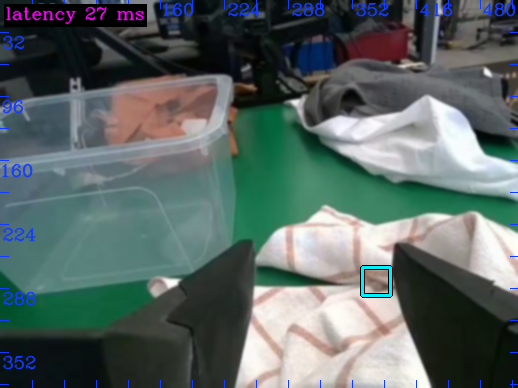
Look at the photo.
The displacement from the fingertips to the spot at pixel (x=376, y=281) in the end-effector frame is 6.3 cm to the right, 11.3 cm down and 15.1 cm forward.
